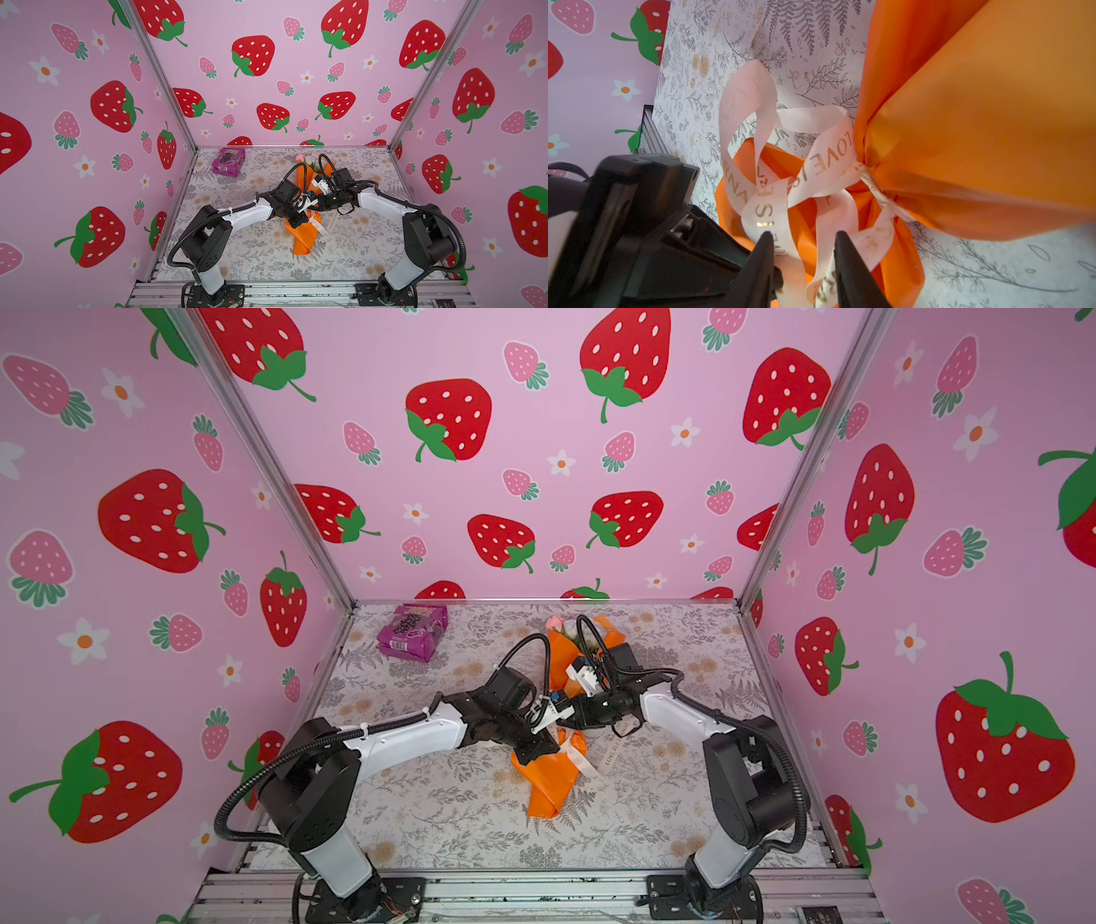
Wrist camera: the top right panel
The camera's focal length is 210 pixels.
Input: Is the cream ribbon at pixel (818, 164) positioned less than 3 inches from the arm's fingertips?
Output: yes
